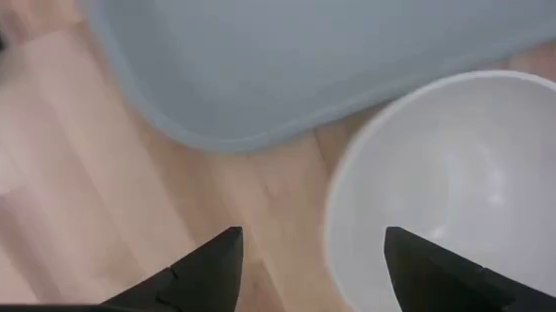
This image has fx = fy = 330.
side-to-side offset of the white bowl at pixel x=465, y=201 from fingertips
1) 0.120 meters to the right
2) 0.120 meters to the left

1) 0.120 meters to the right

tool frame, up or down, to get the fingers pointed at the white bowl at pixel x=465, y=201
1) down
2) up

1) down

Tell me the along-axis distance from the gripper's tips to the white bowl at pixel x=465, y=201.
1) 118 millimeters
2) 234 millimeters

1) 118 millimeters

